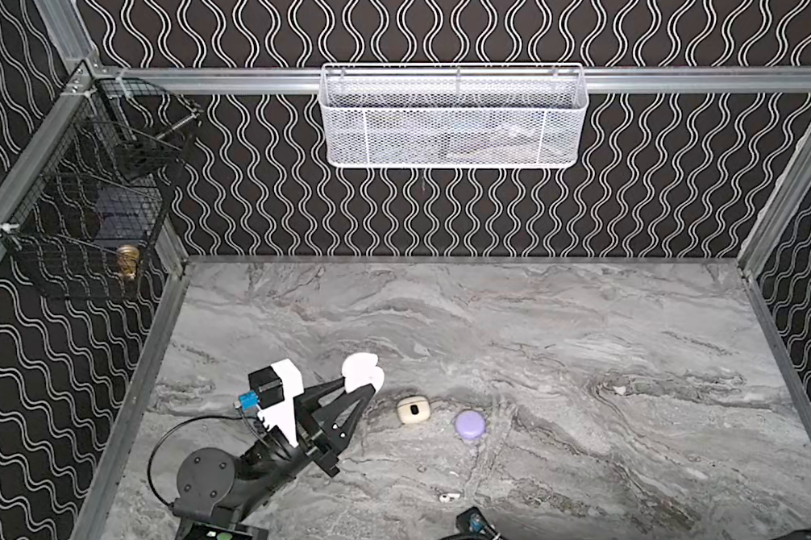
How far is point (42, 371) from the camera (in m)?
0.846
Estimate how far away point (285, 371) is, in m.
0.615
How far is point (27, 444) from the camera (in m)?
0.815
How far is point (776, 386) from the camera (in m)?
1.037
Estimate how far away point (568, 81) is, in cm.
93.4
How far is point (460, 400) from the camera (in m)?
1.029
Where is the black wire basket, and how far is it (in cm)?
(82, 216), 95.2 cm
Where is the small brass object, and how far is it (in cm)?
(127, 254), 83.1 cm
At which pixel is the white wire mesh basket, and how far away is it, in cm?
(374, 117), 103.9 cm
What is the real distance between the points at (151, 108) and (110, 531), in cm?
68.1
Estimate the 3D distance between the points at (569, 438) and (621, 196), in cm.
48.2
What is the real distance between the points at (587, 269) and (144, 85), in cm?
85.3
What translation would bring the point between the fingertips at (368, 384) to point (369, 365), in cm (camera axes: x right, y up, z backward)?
0.2, 2.3, 0.4
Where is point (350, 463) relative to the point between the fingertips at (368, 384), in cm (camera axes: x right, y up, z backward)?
-5.6, -15.0, -25.5
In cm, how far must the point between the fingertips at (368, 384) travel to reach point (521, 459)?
36.5
